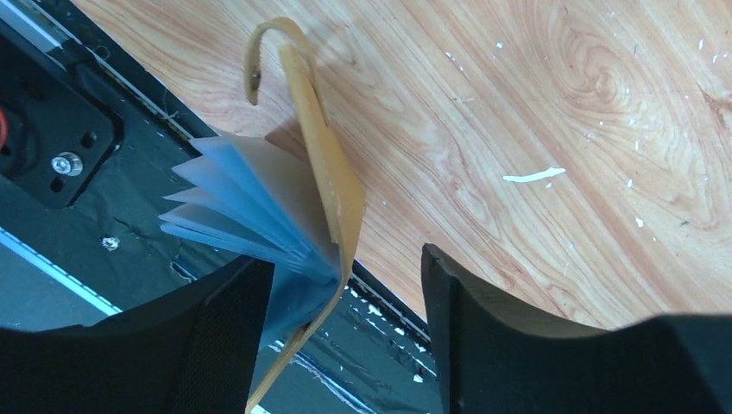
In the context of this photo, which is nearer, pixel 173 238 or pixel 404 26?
pixel 404 26

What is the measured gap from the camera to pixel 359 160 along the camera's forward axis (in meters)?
0.209

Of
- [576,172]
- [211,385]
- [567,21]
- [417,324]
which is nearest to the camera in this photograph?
[211,385]

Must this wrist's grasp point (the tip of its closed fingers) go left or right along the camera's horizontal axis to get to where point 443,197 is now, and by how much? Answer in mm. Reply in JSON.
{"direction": "right", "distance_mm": 52}

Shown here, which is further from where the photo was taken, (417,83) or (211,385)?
(417,83)

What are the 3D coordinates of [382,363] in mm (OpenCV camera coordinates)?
(14, 109, 255)

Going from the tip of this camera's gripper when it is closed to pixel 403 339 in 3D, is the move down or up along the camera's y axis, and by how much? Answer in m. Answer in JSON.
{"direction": "down", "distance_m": 0.071}

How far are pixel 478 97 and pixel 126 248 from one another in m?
0.225

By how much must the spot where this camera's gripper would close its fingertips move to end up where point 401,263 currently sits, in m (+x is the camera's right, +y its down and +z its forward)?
(0.030, 0.017, 0.080)

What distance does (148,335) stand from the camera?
63mm

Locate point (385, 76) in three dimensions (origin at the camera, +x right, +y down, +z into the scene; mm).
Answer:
(12, -67, 193)

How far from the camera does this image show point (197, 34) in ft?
0.621

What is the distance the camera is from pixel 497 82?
0.193 meters

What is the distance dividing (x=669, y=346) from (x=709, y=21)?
228 mm

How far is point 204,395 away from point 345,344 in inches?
6.89

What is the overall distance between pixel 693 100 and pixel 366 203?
0.595ft

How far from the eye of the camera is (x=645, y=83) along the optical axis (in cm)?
19.1

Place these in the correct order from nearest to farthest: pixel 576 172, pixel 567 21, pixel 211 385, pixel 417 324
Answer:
1. pixel 211 385
2. pixel 567 21
3. pixel 576 172
4. pixel 417 324

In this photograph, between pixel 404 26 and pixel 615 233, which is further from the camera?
pixel 615 233

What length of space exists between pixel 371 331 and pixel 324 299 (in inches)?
4.78

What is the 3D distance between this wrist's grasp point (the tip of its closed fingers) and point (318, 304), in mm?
23

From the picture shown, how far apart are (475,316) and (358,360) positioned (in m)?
0.194

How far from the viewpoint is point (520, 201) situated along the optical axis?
8.42 inches

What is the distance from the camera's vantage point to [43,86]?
0.192 metres

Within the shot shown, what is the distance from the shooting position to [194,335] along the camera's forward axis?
80mm

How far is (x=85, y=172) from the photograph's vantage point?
0.207m

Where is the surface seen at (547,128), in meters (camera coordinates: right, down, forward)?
(0.100, -0.041, 0.200)
